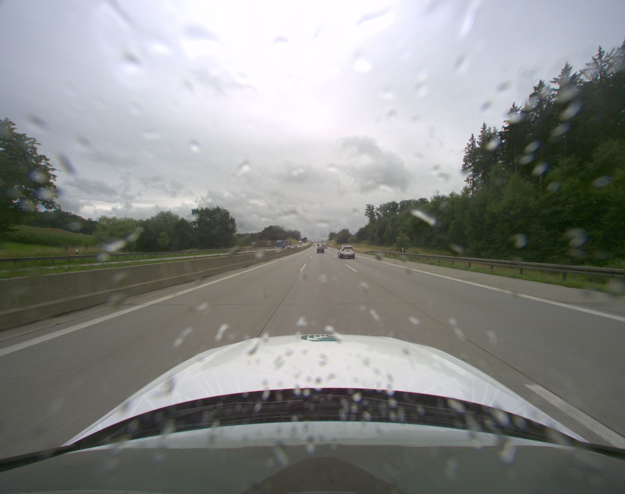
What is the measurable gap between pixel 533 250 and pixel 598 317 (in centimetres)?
4315

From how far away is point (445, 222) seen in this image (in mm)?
49762

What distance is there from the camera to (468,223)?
43338mm

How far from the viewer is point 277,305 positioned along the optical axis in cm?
614

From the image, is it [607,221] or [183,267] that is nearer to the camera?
[183,267]

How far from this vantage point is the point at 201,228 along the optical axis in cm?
6636

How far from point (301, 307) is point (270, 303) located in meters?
0.95

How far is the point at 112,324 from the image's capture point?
15.5 feet

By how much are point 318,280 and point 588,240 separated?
3658 centimetres

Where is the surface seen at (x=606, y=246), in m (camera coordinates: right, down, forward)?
(33.49, 0.11, 27.01)

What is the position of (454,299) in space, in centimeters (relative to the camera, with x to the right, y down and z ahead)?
(390, 150, 664)

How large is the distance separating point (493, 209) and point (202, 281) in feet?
143

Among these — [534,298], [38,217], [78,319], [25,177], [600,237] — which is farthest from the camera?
[600,237]

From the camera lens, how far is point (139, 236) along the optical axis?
2340 inches

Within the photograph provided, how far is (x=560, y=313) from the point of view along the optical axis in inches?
202

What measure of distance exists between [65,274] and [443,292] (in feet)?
34.4

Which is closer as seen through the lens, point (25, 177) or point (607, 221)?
point (25, 177)

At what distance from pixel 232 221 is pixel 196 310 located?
240 feet

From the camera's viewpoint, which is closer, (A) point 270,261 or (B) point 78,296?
(B) point 78,296

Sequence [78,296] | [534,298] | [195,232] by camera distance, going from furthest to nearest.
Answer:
[195,232] > [534,298] > [78,296]

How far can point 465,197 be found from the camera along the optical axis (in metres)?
45.6

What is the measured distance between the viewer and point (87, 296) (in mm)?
6184

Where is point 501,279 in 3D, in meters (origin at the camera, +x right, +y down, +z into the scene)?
(8.22, 1.49, 10.40)
